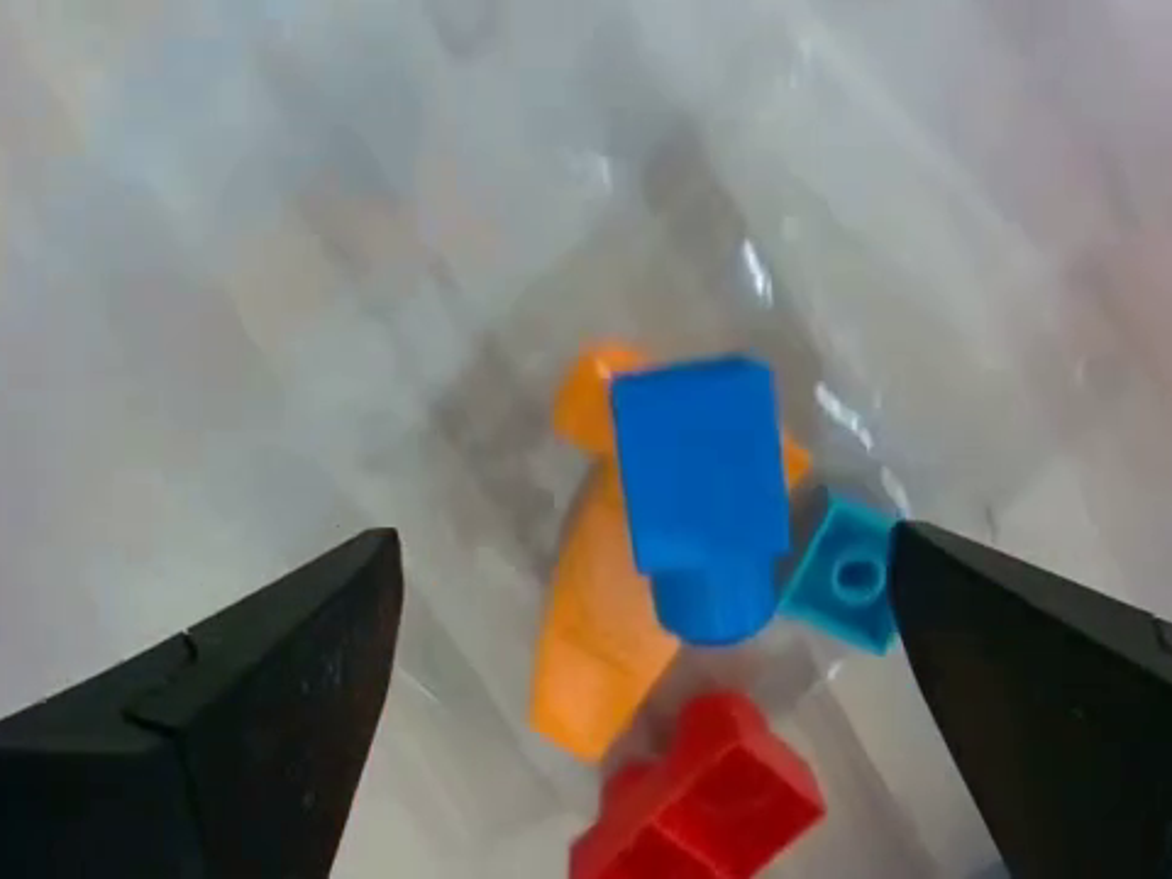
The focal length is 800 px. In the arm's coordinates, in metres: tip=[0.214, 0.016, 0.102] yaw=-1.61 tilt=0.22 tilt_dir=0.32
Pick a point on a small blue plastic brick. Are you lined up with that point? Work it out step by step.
Small blue plastic brick: at (699, 452)
Where the gripper would land: (664, 489)
Gap right in the picture ≈ 0.007 m
Gap up in the picture ≈ 0.008 m
Picture right, in the arm's axes = (cos(yaw), sin(yaw)) = (cos(-1.61), sin(-1.61)) = (-0.039, -0.999)
Picture up, in the arm's axes = (-sin(yaw), cos(yaw)) = (0.999, -0.039)
Move = gap right × picture right + gap up × picture up = 0.007 × (-0.039, -0.999) + 0.008 × (0.999, -0.039) = (0.008, -0.007) m
New position = tip + move = (0.214, 0.016) + (0.008, -0.007) = (0.222, 0.009) m
Distance to move = √(0.008² + (-0.007)²) = 0.011 m
Lined up (within 0.02 m)? 0.011 < 0.02, so yes
